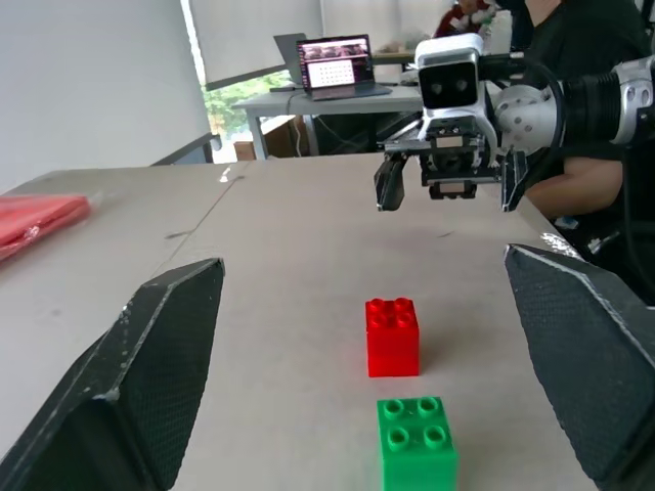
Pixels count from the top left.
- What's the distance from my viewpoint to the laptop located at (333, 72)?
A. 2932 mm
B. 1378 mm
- B.
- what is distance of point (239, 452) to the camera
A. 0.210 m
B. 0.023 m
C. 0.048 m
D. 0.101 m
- A.
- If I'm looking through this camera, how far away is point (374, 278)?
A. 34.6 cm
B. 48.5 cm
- A.
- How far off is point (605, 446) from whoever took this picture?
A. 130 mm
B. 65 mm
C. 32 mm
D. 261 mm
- B.
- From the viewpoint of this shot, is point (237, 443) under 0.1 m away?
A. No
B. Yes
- A.
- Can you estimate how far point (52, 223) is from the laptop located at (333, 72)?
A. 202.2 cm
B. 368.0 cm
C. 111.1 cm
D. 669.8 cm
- C.
